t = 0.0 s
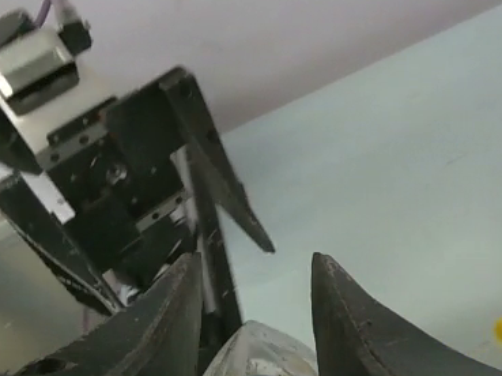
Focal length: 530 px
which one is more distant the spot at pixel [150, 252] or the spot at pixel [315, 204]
the spot at pixel [315, 204]

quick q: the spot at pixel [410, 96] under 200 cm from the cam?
yep

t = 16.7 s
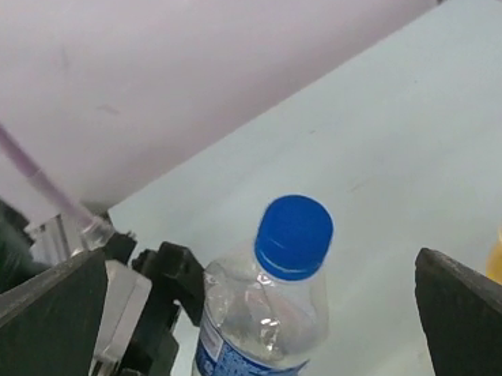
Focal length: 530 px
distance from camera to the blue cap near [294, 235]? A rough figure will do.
21 cm

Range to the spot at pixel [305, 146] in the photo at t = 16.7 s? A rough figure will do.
78 cm

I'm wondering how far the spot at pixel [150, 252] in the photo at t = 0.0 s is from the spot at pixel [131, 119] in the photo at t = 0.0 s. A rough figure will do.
10 cm

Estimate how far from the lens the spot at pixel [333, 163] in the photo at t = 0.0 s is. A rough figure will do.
74 cm

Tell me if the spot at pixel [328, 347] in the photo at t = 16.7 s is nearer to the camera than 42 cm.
nope

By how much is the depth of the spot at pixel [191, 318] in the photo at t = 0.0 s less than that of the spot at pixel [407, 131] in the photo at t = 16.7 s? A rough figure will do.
60 cm

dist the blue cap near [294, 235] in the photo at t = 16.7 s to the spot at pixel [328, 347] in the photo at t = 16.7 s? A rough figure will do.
37 cm

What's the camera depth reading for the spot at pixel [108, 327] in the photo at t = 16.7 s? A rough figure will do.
24 cm

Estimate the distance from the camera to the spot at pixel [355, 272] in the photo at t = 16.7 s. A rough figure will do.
60 cm

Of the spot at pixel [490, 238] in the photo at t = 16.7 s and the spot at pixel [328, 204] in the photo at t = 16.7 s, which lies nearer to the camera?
the spot at pixel [490, 238] in the photo at t = 16.7 s

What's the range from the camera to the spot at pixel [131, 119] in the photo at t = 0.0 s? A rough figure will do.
33 cm

